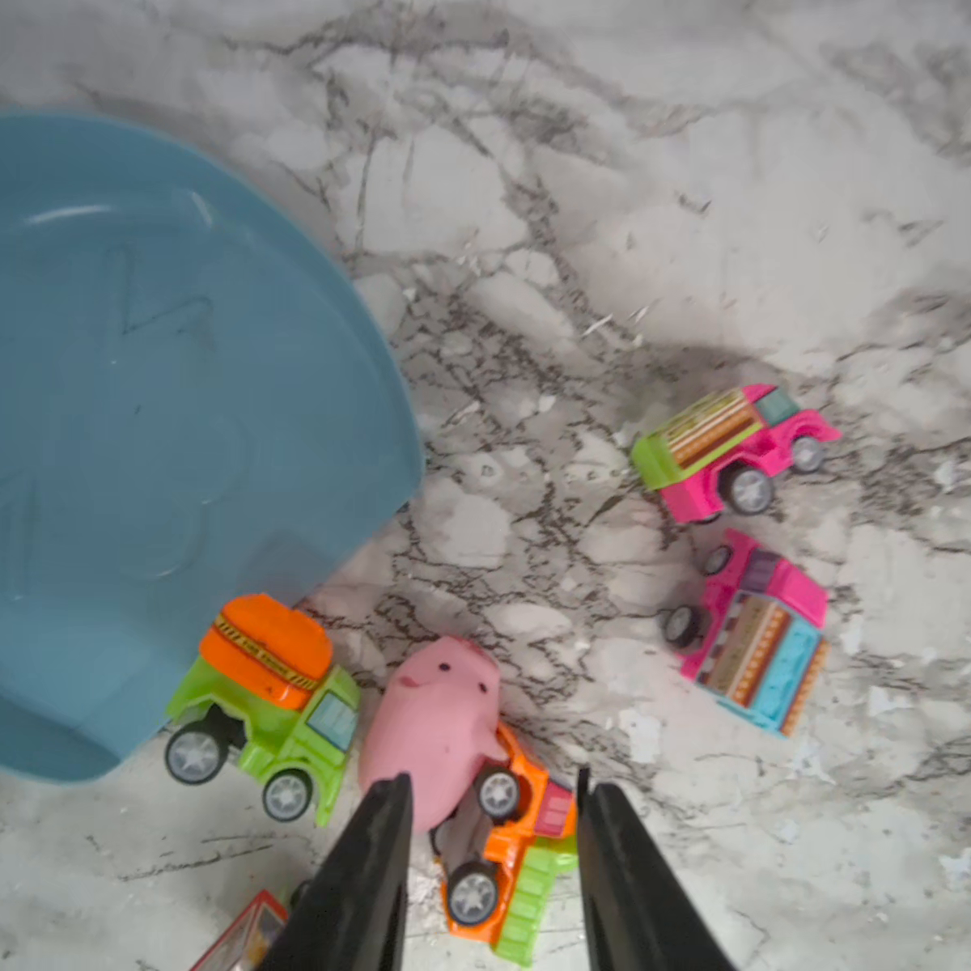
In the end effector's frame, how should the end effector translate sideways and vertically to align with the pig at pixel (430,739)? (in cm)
left: 1.5 centimeters, down: 2.6 centimeters
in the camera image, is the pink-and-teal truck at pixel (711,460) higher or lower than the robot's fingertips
higher
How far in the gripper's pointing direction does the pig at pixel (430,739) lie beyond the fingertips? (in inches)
around 1.3 inches
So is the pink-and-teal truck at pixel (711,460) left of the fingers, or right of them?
right
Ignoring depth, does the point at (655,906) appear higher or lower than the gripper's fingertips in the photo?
lower
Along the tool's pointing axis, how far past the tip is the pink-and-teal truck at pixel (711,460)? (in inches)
around 3.1 inches
